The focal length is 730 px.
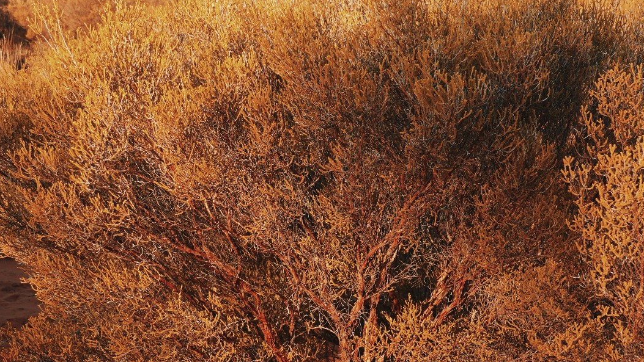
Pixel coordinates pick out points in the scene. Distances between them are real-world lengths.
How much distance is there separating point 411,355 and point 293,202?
1.01m

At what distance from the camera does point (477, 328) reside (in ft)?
12.2

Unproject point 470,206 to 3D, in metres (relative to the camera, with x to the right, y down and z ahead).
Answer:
(0.71, 0.13, 3.61)

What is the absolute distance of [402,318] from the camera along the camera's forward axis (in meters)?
3.73

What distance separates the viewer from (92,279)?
3.68 m

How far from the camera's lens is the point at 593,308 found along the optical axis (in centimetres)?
383

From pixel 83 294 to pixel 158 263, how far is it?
0.44 meters

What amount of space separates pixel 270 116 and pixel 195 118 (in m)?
0.34

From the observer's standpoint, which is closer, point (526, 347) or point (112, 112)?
point (112, 112)

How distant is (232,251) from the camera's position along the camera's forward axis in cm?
367

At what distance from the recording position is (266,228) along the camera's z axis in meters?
3.37

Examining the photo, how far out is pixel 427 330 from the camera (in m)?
3.62

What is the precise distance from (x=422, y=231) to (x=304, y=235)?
594mm

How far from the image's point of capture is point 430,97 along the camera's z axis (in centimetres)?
310

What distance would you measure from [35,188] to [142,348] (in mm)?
1375

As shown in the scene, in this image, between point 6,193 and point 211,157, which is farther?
point 6,193

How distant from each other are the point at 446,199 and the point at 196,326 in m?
1.35

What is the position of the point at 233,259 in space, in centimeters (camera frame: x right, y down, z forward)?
(-46, 40, 371)

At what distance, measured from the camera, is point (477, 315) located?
388cm

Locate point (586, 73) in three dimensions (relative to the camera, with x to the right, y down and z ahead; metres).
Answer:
(1.40, -0.57, 4.01)
